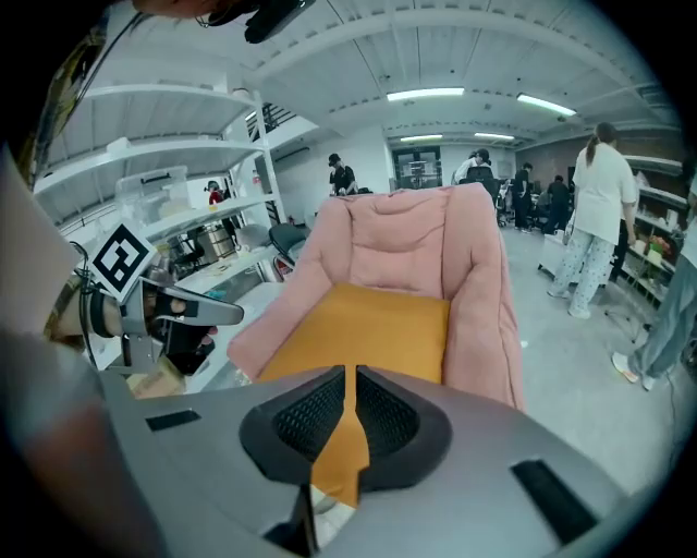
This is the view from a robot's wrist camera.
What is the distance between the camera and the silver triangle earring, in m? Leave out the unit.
Not in this picture.
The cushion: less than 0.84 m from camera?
Yes.
